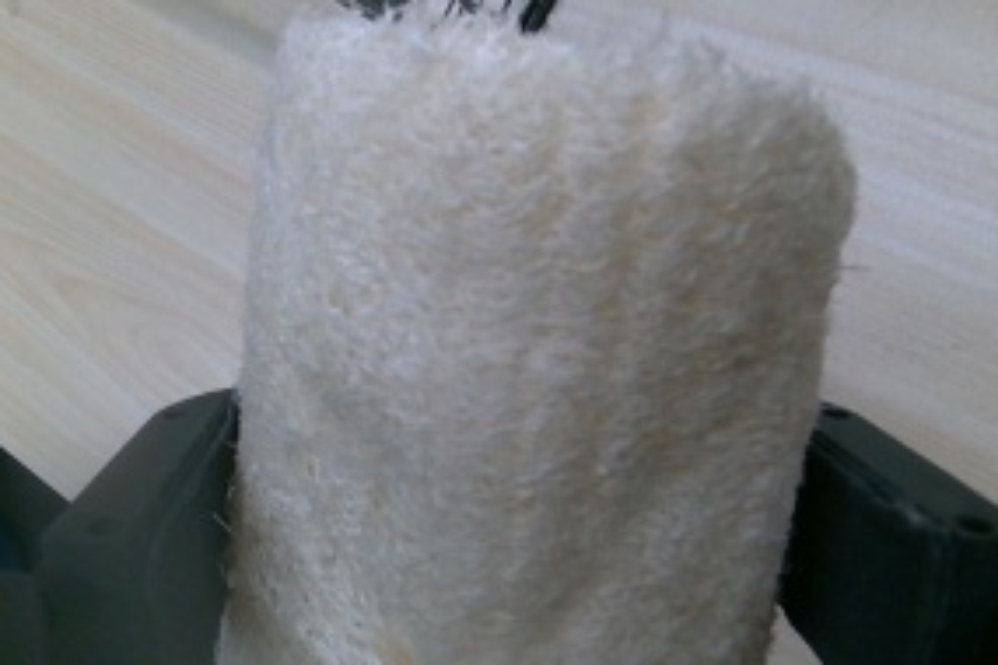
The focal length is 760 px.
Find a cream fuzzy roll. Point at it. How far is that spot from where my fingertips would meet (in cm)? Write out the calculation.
Where the fingertips would meet: at (486, 435), depth ≈ 11.2 cm
Cream fuzzy roll: at (555, 211), depth ≈ 5.9 cm
Ahead = object depth - fingertip depth = 5.9 - 11.2 = -5.3 cm
Right of the fingertips ≈ 0.1 cm
Down from the fingertips ≈ -2.0 cm
Total distance = √(ahead² + right² + down²) = √((-5.3)² + 0.1² + (-2.0)²) = 5.7 cm
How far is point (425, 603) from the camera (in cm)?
6.9
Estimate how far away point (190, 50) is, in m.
0.242
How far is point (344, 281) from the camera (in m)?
0.065
